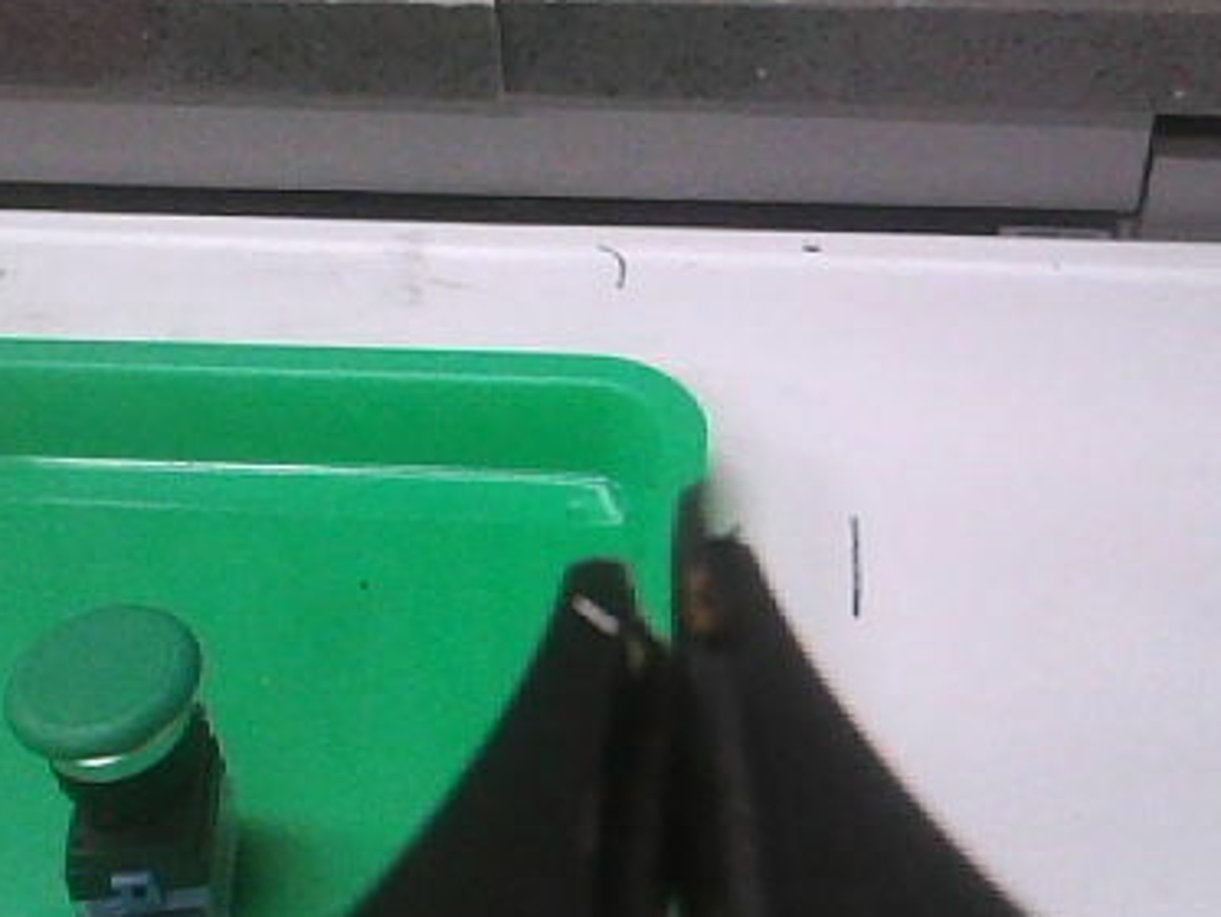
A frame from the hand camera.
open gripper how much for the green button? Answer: 3.6 cm.
